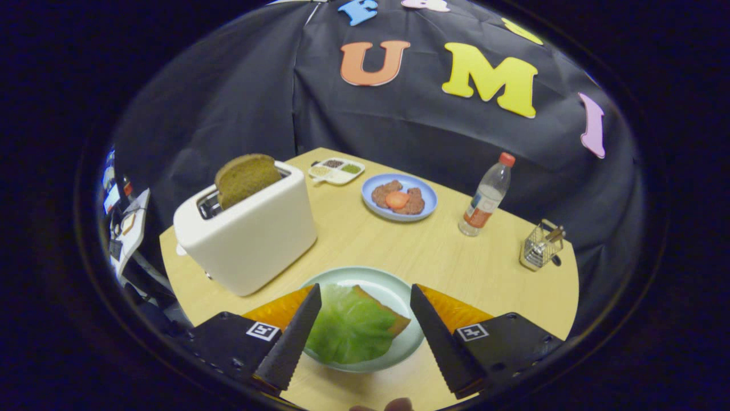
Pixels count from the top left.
<question>Depth of point <428, 273> from the viewer?</question>
<answer>Approximately 304 millimeters.</answer>
<question>Check whether point <516, 224> lies at a greater depth than point <478, 302>.</question>
<answer>Yes.</answer>
<question>What depth does the camera see point <258, 128> at?</question>
<answer>Approximately 700 millimeters.</answer>
<question>What is the direct line distance between point <428, 273> and point <396, 306>?</question>
<answer>Approximately 100 millimeters.</answer>
<question>Looking at this photo, what's the depth of point <335, 114>?</question>
<answer>Approximately 727 millimeters.</answer>
